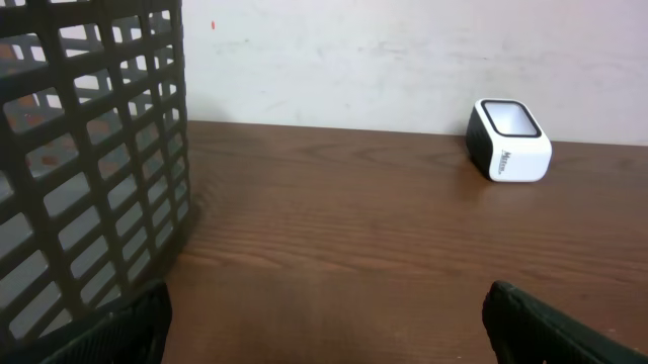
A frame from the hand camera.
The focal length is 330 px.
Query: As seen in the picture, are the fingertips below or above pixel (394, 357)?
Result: above
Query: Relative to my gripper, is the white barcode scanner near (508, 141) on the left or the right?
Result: right
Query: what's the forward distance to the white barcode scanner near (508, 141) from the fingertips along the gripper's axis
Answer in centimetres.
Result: 34.8
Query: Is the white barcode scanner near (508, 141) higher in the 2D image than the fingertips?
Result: yes
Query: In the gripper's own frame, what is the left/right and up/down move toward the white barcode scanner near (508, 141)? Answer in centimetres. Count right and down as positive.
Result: [24.4, 7.0]
